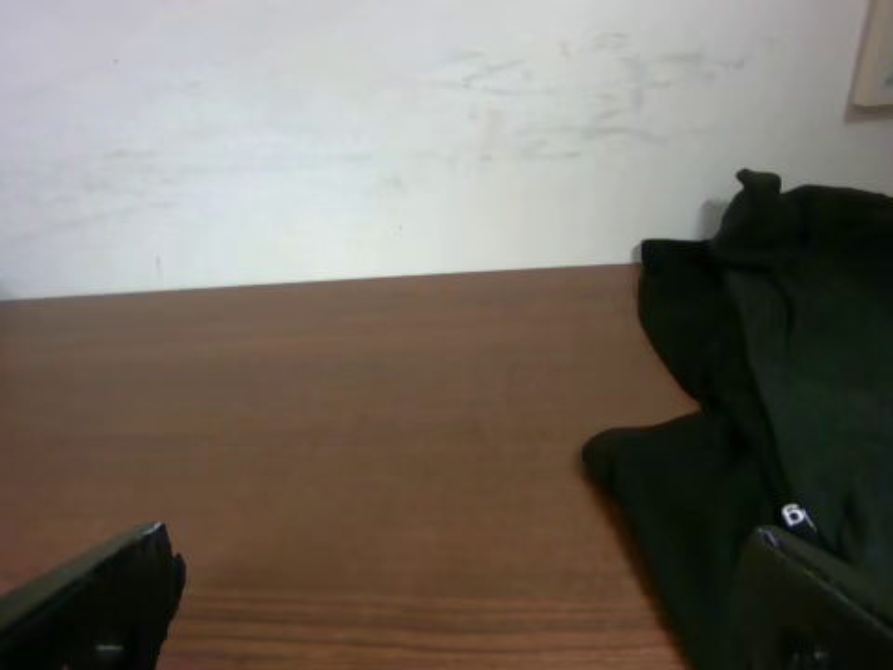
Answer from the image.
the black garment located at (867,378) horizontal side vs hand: right
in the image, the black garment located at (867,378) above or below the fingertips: above
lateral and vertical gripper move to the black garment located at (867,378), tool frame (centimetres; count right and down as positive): 25.9, 11.2
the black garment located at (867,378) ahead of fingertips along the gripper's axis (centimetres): 26.3
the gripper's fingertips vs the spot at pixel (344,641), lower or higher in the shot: higher
